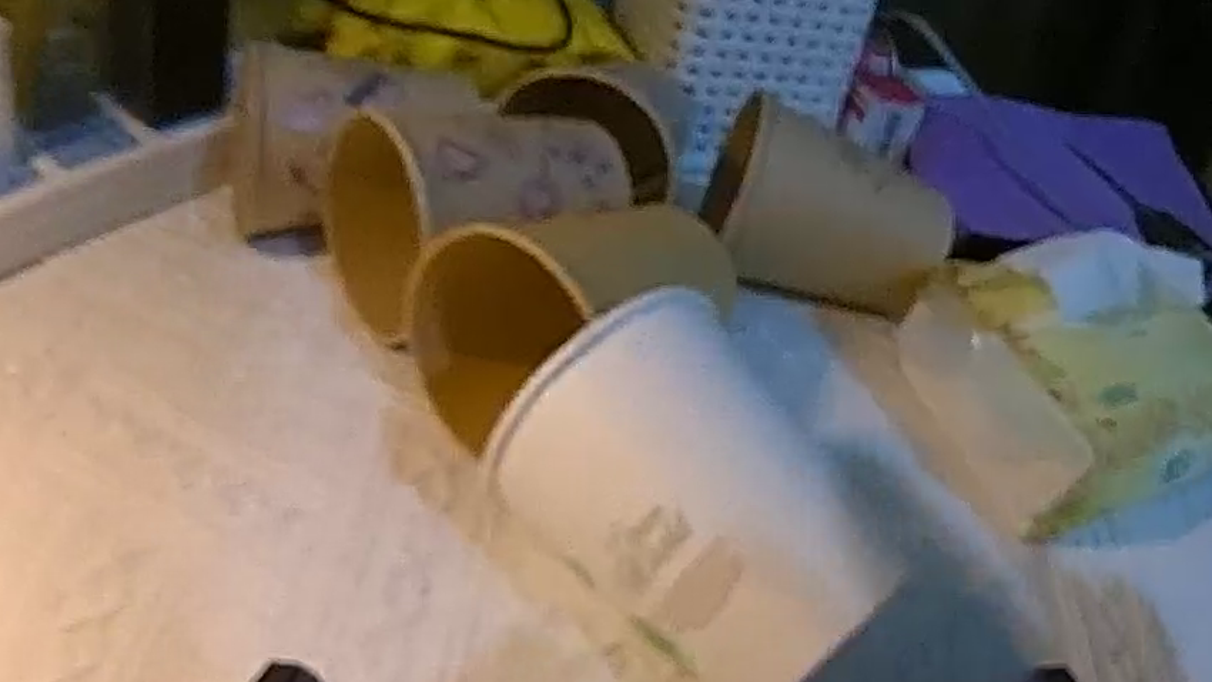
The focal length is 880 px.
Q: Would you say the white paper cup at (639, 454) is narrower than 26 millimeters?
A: Nope.
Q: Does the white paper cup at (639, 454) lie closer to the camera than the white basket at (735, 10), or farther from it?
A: Closer.
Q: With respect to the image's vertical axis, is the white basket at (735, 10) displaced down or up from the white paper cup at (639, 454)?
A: Up.
